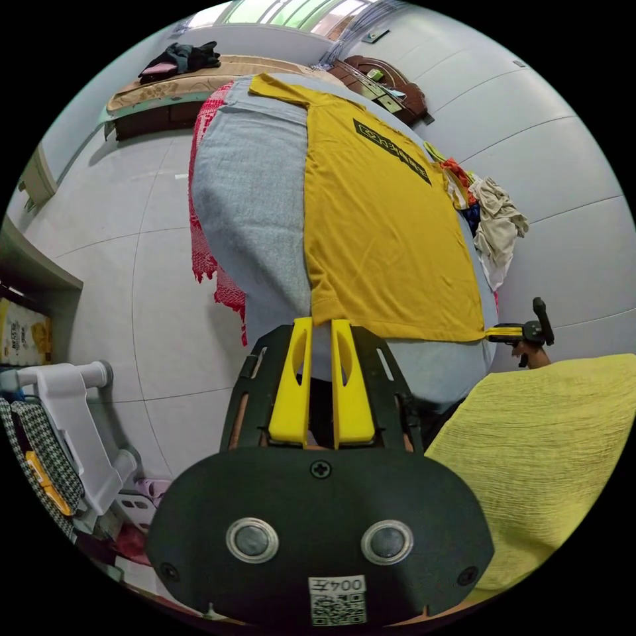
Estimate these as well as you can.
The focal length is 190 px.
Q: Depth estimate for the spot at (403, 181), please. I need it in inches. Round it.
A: 13 in
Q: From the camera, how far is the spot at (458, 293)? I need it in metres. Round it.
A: 0.36 m
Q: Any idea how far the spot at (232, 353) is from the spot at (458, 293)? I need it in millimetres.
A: 926 mm
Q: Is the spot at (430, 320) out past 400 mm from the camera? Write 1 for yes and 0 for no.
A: 0
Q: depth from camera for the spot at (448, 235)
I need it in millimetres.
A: 403 mm
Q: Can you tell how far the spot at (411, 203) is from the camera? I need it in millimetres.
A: 328 mm
